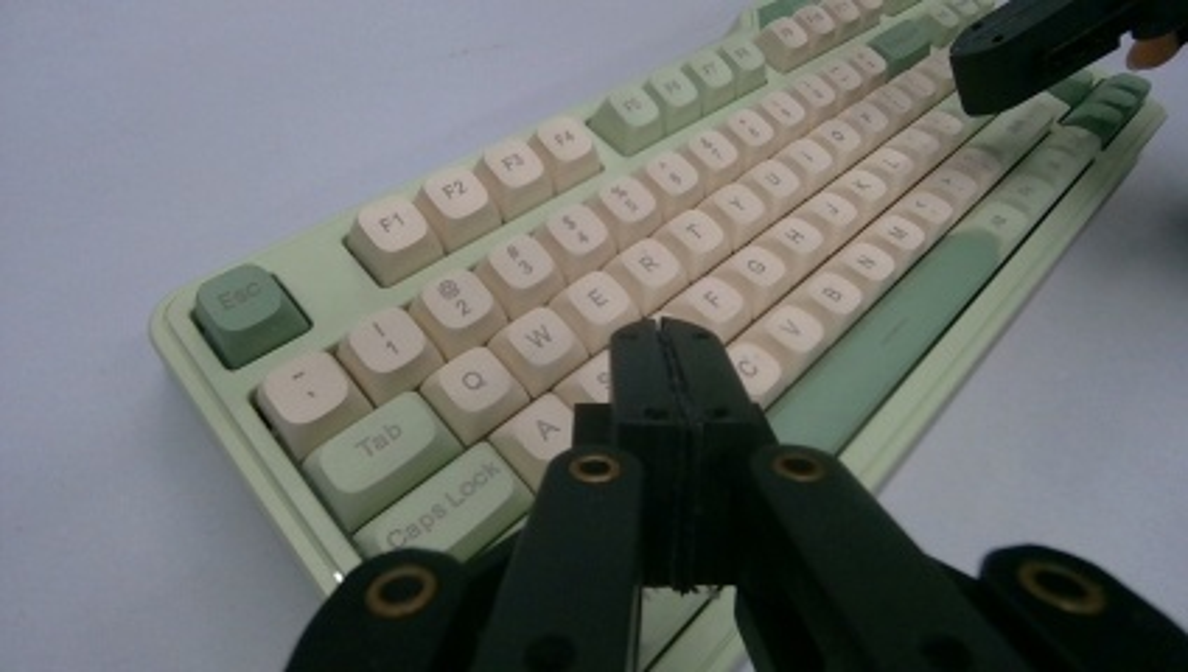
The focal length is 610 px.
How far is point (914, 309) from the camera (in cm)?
16.6
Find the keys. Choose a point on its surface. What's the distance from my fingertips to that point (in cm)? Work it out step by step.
Where the fingertips would meet: pixel (646, 376), depth ≈ 11.4 cm
Keys: pixel (589, 264), depth ≈ 16.0 cm
Forward = object depth − fingertip depth = 16.0 − 11.4 = 4.6 cm
Right of the fingertips ≈ -1.1 cm
Down from the fingertips ≈ -2.6 cm
Total distance = √(forward² + right² + down²) = √(4.6² + (-1.1)² + (-2.6)²) = 5.4 cm
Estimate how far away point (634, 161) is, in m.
0.190
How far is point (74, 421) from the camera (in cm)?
15.1
